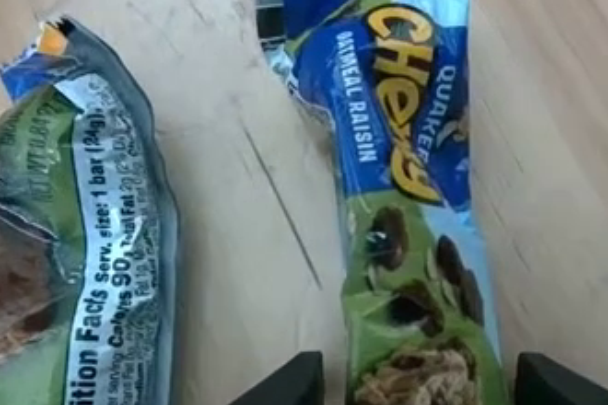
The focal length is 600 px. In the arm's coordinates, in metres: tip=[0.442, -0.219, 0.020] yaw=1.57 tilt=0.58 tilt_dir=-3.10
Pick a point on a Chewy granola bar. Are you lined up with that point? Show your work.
Chewy granola bar: pixel (406, 288)
Where the gripper would land: (421, 378)
Offset right in the picture ≈ -0.004 m
Offset up in the picture ≈ 0.011 m
Picture right, in the arm's axes = (cos(yaw), sin(yaw)) = (cos(1.57), sin(1.57)) = (0.001, 1.000)
Picture up, in the arm's axes = (-sin(yaw), cos(yaw)) = (-1.000, 0.001)
Move = offset right × picture right + offset up × picture up = -0.004 × (0.001, 1.000) + 0.011 × (-1.000, 0.001) = (-0.011, -0.004) m
Target = tip + move = (0.442, -0.219) + (-0.011, -0.004) = (0.431, -0.223) m
Distance to move = √((-0.011)² + (-0.004)²) = 0.012 m
Lined up (within 0.02 m)? 0.012 < 0.02, so yes
